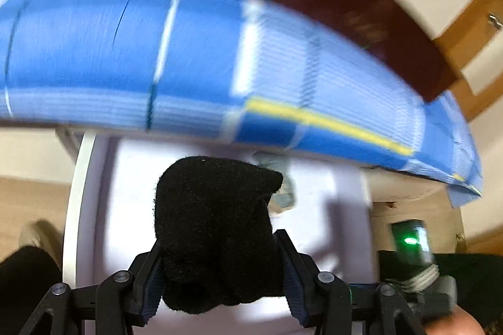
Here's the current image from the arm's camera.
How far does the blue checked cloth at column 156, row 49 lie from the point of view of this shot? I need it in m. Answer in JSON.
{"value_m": 0.097}
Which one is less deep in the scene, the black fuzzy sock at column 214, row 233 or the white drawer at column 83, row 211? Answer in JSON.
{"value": "black fuzzy sock"}
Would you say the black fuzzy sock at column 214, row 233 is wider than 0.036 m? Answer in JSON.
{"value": true}
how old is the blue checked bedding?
can't tell from the photo
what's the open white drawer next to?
the blue checked bedding
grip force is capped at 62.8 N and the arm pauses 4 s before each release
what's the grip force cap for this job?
62.8 N
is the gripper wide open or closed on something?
closed on something
